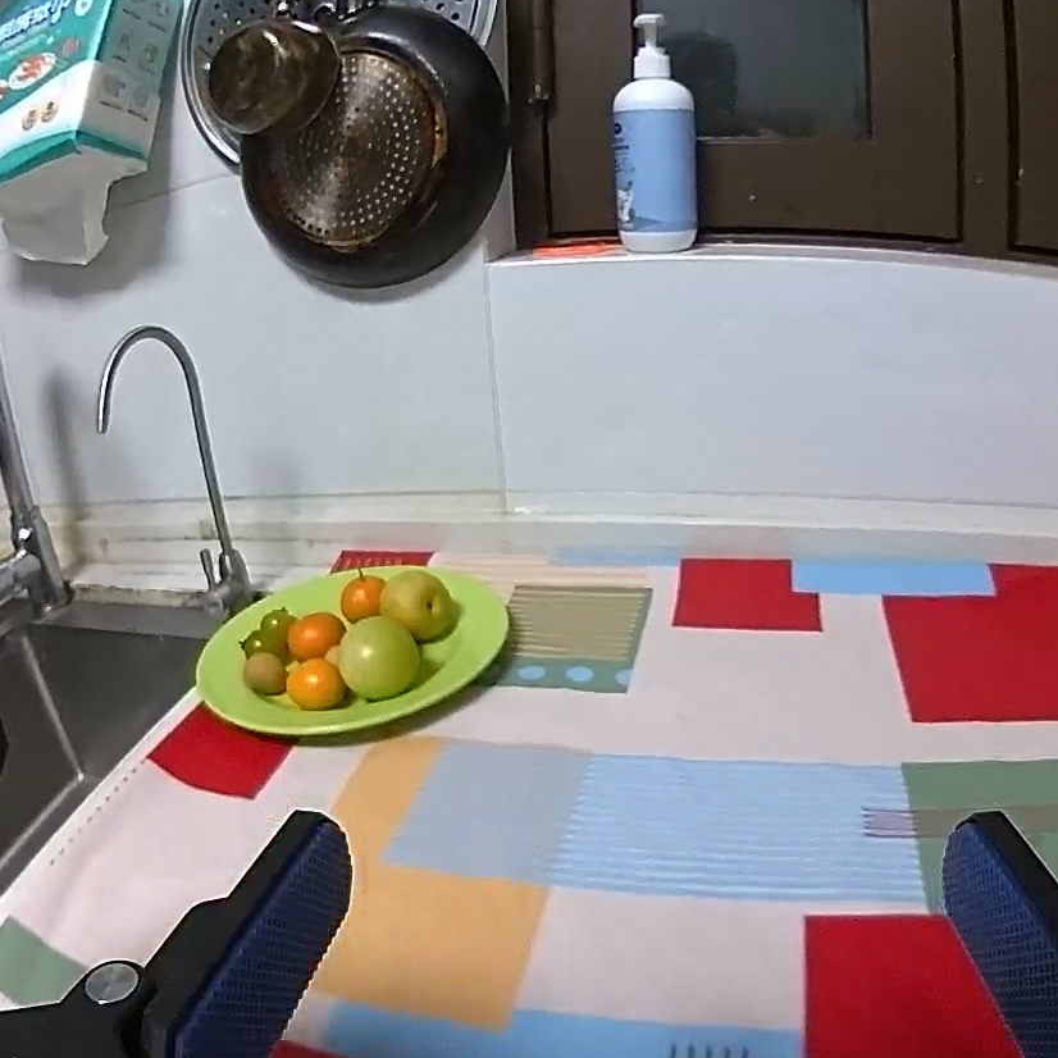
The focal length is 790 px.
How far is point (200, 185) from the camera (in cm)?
53.7
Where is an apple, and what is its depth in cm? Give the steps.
Location: (418, 601)
Opposite edges: (388, 581), (452, 626)
Apparent size = √((452 - 388)² + (626 - 581)²) = 78 px
Real size ≈ 5.3 cm
Distance = focal length · real size / apparent size = 790 · 5.3 / 78 = 53.7 cm
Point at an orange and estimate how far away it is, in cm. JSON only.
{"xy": [311, 688], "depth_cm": 44.2}
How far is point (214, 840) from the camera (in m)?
0.352
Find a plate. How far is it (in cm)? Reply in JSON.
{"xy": [454, 659], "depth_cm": 49.3}
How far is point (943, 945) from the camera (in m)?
0.294
